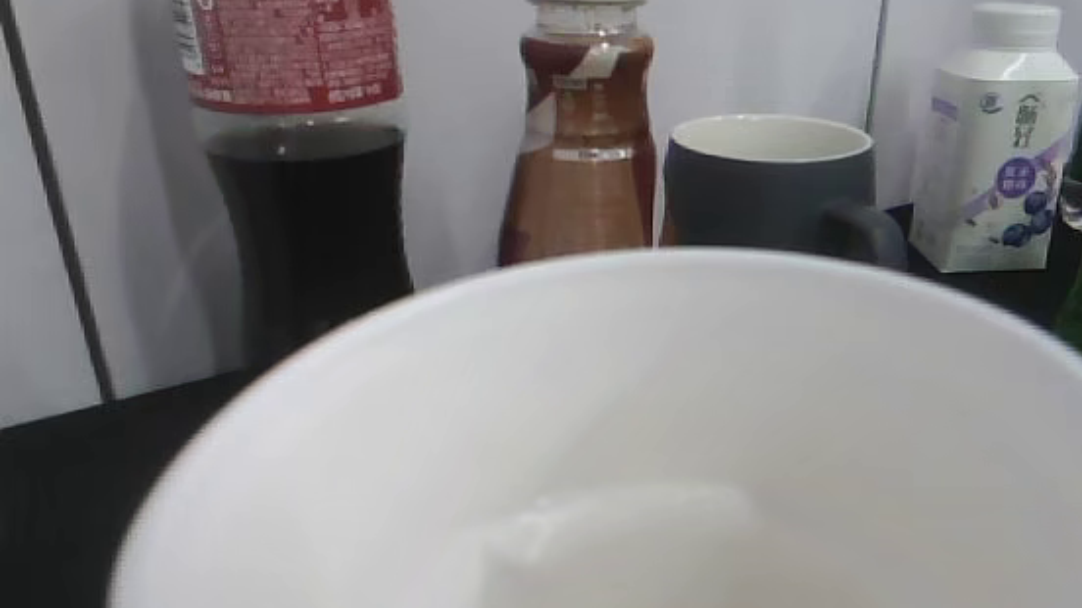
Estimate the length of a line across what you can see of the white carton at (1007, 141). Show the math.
Actual size ~ 6.2 cm
Edge pixels: (926, 126), (1067, 153)
Size in the image = sqrt((1067 - 926)**2 + (153 - 126)**2) = 144 px
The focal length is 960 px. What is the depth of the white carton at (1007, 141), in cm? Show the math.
Depth = focal length * actual size / size in the image = 960 * 6.2 / 144 = 41.3 cm
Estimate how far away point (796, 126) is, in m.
0.388
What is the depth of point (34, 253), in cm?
30.6
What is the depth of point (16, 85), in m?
0.285
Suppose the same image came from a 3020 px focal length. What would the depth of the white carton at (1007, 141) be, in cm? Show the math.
Depth = focal length * actual size / size in the image = 3020 * 6.2 / 144 = 130.0 cm
